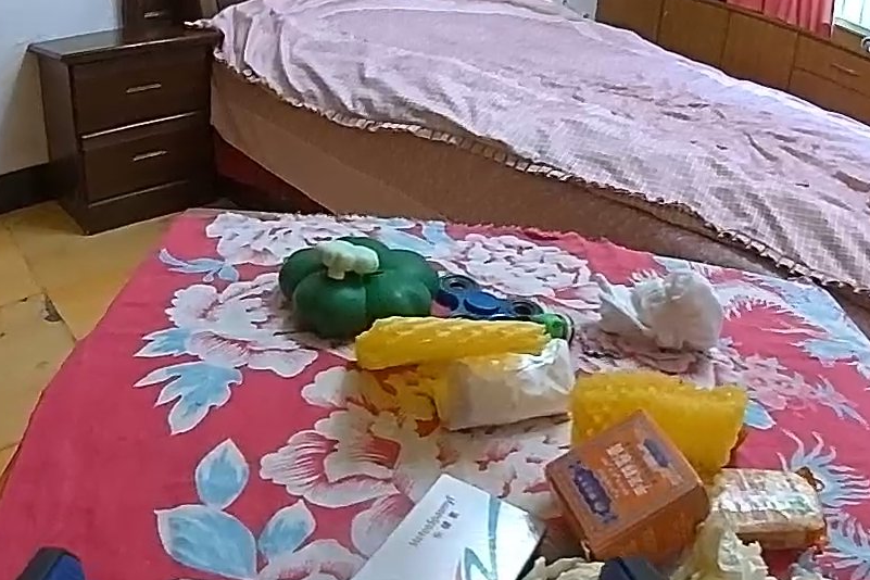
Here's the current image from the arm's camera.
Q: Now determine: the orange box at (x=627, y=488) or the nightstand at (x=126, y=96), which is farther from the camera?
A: nightstand
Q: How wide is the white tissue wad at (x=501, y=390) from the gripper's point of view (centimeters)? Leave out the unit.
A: 3.2
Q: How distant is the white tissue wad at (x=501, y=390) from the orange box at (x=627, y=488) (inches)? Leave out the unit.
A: 3.8
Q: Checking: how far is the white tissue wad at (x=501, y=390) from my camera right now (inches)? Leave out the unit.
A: 12.2
